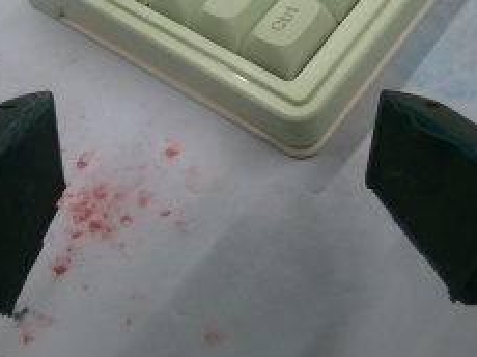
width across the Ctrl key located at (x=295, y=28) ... 17mm
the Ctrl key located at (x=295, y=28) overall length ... 23mm
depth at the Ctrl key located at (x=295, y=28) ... 121mm
